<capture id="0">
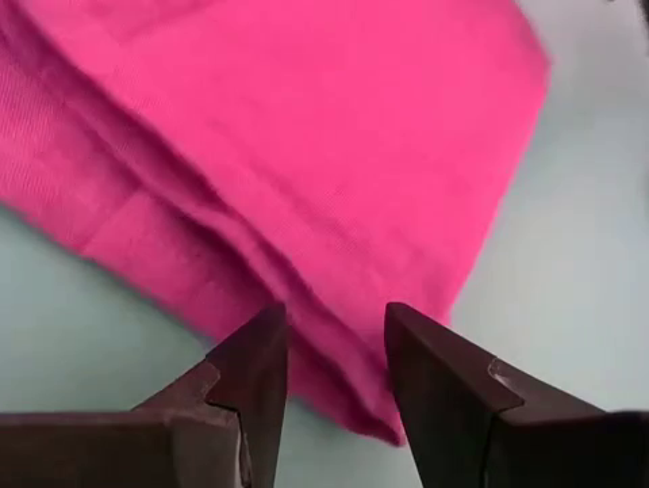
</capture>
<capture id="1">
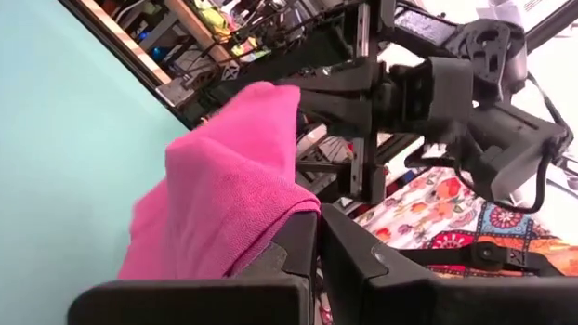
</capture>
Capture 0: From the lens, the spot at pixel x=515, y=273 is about 18.6 centimeters away.
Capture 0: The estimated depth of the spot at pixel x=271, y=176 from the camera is 12.3 centimeters.
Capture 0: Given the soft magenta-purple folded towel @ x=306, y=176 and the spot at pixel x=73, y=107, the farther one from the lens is the soft magenta-purple folded towel @ x=306, y=176.
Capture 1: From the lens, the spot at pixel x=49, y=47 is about 44.6 centimeters away.
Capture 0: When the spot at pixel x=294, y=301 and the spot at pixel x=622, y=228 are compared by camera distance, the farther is the spot at pixel x=622, y=228.
